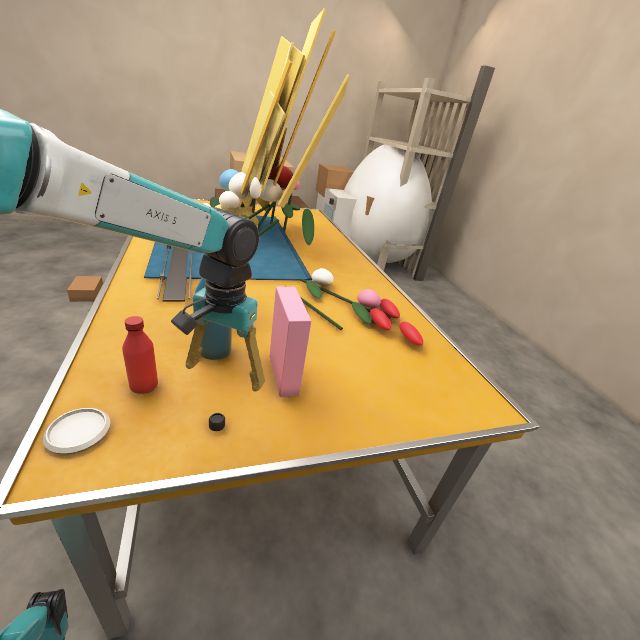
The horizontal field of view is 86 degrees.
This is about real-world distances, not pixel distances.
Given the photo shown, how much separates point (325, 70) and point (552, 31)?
193.4 cm

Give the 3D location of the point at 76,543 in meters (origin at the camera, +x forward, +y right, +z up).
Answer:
(0.694, -0.498, -0.457)

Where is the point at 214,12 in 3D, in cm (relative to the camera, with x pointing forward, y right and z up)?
(296.6, -92.2, 268.8)

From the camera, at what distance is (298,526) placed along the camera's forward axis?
1297 mm

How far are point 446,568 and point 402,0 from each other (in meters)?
4.512

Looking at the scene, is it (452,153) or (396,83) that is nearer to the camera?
(452,153)

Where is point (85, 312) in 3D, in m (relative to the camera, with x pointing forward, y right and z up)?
(2.245, -1.551, 0.050)

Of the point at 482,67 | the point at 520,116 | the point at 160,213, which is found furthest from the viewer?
the point at 520,116

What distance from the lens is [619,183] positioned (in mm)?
2185

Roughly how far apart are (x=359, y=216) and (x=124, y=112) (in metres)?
2.395

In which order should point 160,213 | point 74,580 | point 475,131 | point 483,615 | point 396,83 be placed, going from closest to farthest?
point 160,213 < point 74,580 < point 483,615 < point 475,131 < point 396,83

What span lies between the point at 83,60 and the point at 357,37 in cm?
249.8

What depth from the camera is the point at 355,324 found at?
116.9 centimetres

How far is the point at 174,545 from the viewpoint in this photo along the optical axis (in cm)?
118.1

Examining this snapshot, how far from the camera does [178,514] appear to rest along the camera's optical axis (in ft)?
4.164

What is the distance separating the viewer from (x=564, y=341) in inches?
100.24

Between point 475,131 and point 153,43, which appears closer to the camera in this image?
point 153,43

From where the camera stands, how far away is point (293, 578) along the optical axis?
115.2 cm

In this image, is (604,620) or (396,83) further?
(396,83)

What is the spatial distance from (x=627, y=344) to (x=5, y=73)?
5.112m

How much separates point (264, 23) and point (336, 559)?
4.071 metres

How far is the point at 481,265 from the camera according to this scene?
3.298m

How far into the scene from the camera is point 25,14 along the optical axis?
267.2cm
